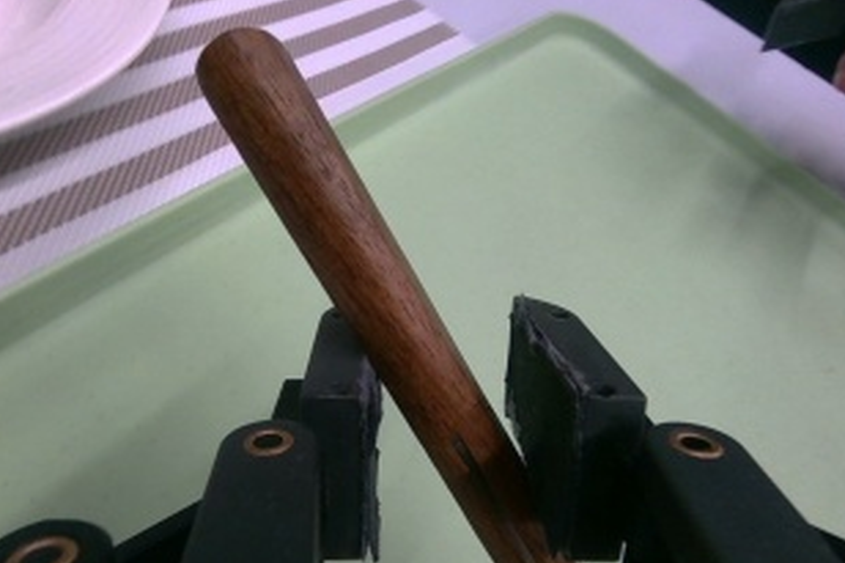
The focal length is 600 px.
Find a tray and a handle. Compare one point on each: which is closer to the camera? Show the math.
Tray: at (572, 188), depth ≈ 25.5 cm
Handle: at (253, 83), depth ≈ 7.6 cm
Comparison: 7.6 < 25.5
Closer to the camera: handle
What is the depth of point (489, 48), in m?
0.280
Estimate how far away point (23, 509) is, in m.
0.121
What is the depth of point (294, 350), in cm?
16.5
